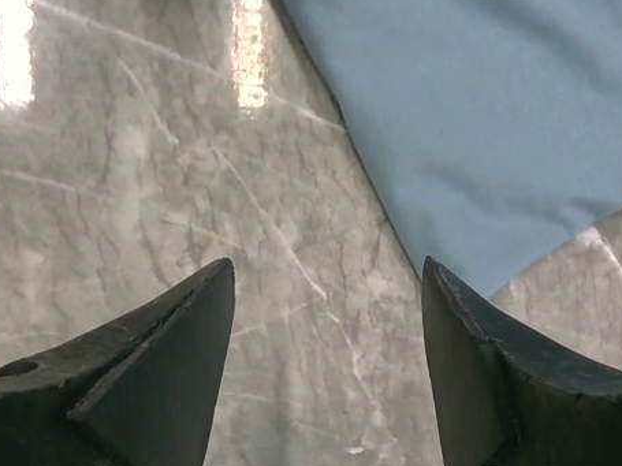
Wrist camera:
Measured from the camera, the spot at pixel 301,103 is 27.2 cm away.
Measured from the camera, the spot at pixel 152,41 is 25.4 cm away.
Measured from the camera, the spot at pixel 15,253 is 24.5 cm away.
